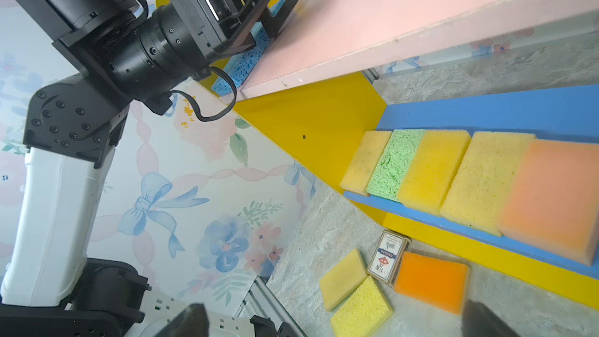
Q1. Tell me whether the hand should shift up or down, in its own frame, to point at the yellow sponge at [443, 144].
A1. Down

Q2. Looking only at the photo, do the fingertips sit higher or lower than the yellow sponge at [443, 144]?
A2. Lower

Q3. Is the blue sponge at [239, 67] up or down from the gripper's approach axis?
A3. Up

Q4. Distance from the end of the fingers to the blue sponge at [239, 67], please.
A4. Approximately 283 millimetres

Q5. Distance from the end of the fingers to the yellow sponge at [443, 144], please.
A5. Approximately 329 millimetres

